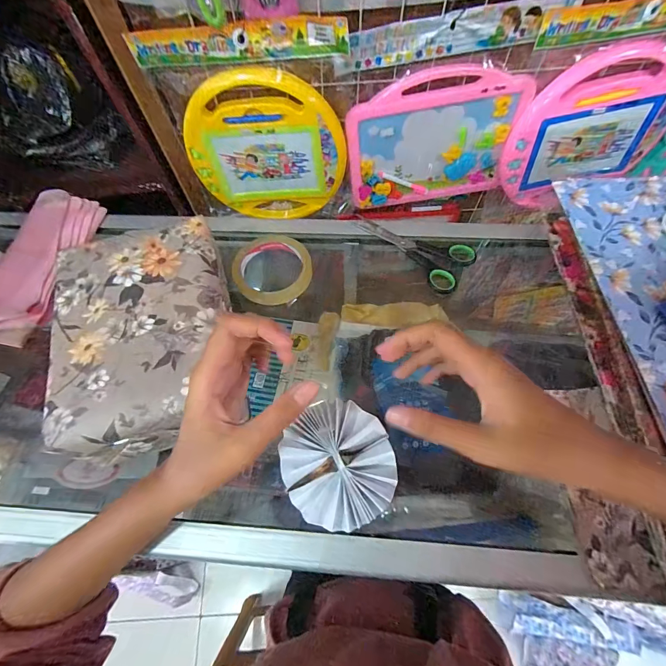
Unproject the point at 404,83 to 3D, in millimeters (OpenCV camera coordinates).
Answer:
(111, -389, 534)

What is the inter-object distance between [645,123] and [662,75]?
0.255ft

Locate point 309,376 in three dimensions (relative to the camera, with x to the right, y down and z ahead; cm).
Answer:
(-4.0, 7.3, 58.0)

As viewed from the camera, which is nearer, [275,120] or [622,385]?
[622,385]

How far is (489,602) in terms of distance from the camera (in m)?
1.047

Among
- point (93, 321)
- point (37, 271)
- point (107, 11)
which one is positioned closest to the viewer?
point (93, 321)

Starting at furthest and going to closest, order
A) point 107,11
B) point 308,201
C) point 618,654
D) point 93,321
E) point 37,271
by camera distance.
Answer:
point 618,654 → point 308,201 → point 107,11 → point 37,271 → point 93,321

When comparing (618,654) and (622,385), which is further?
(618,654)

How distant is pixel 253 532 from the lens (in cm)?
35.2

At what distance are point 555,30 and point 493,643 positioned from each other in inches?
30.64

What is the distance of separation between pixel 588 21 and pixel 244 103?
1.648ft

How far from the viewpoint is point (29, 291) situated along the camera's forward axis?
407 mm

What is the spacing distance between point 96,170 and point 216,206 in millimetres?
284

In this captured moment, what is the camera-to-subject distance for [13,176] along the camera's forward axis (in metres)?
0.718

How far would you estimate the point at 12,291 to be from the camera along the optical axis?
1.309ft

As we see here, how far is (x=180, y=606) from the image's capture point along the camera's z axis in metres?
1.032

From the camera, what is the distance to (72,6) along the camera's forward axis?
46.4cm

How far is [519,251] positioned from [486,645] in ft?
1.680

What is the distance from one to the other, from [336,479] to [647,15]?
28.71 inches

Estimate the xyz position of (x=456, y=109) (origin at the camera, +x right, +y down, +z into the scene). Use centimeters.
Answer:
(20.6, -37.3, 57.3)

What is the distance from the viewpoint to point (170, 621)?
1009 millimetres

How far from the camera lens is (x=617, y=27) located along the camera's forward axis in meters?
0.478

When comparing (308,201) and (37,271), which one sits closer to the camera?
(37,271)
